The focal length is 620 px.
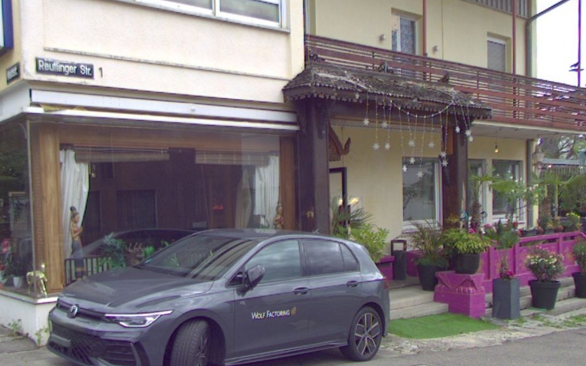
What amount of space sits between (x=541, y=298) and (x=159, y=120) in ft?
29.1

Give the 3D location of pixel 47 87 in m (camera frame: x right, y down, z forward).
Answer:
(-2.86, -1.09, 6.96)

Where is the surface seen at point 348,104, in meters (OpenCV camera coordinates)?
(0.81, -1.18, 10.04)

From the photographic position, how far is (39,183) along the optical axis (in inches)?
279

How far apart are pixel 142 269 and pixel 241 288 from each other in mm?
1113

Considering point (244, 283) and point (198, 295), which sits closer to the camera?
point (198, 295)

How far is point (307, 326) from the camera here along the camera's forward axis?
6483mm

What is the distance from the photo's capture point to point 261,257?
7594mm

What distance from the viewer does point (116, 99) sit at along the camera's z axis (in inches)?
296

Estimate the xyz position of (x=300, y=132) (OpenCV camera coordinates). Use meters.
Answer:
(0.08, -0.74, 9.80)

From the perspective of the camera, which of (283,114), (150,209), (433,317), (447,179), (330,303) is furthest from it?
(447,179)

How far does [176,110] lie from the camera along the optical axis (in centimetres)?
815

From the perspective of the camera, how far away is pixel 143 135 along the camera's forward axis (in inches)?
318

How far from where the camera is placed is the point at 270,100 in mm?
9372

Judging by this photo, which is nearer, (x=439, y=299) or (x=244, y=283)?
(x=244, y=283)

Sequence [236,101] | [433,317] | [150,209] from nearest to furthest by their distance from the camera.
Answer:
1. [236,101]
2. [433,317]
3. [150,209]

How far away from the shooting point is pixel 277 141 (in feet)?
32.1

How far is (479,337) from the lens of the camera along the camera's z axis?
9722 millimetres

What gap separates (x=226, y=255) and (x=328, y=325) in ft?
5.04

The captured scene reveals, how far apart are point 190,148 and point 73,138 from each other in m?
1.78

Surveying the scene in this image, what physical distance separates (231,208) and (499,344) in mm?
4588

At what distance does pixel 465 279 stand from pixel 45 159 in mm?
7793

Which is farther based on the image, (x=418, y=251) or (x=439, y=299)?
(x=418, y=251)
